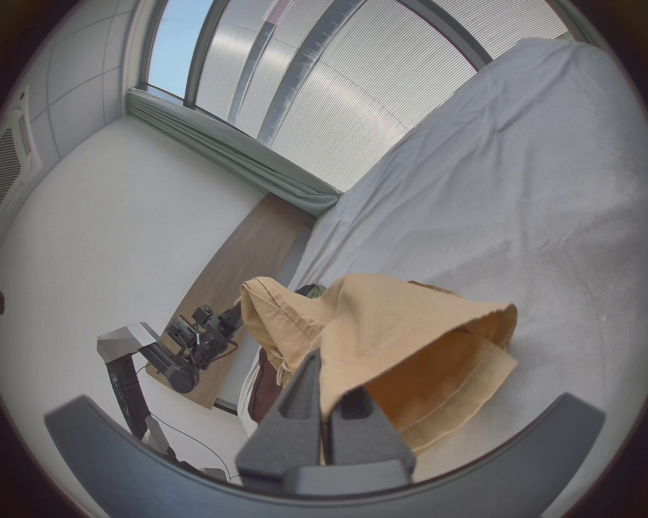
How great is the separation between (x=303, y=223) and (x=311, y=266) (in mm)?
662

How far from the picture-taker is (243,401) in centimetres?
60.1

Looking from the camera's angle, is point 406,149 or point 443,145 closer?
point 443,145

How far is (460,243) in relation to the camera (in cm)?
23.5

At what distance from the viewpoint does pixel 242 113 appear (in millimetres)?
1010

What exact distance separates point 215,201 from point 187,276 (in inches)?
24.10

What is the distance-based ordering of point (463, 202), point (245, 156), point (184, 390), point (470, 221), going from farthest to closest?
point (245, 156) > point (184, 390) > point (463, 202) > point (470, 221)

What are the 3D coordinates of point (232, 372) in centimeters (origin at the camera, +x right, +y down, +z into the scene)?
(-47.5, 59.1, 75.3)

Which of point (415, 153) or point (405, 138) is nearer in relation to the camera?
point (415, 153)

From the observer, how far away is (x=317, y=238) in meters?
1.07

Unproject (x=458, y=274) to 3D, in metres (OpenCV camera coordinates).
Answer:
(0.197, 0.021, 0.214)

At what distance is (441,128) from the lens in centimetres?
47.5

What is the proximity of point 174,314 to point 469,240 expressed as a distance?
1.17m

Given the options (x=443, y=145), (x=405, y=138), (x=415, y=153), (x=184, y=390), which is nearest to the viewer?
(x=184, y=390)

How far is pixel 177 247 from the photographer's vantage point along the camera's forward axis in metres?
0.88

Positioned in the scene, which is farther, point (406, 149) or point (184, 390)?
point (406, 149)

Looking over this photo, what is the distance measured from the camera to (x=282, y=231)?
1.29 metres

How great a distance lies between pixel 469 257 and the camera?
210 millimetres

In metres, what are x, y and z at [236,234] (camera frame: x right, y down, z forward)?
(-0.584, -0.168, 1.090)

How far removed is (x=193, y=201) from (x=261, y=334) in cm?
126.8

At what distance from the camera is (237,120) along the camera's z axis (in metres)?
1.05

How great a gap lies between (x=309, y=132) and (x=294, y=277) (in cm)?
99.0

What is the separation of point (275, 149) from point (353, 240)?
1075mm
